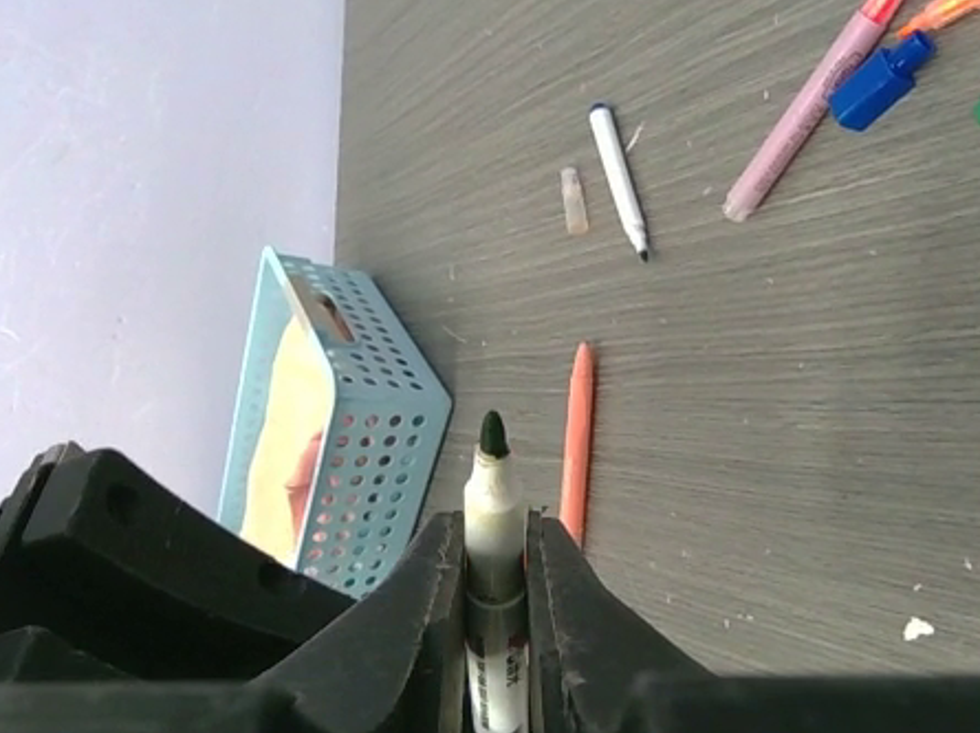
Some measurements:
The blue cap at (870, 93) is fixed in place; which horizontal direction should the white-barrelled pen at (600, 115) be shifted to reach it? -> right
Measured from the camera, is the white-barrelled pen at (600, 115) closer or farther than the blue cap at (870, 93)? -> farther
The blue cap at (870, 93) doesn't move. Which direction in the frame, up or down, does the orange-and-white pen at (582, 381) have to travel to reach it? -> up
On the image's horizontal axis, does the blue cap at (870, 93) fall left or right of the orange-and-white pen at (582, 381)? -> right
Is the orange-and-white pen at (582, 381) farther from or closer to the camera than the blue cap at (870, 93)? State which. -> farther
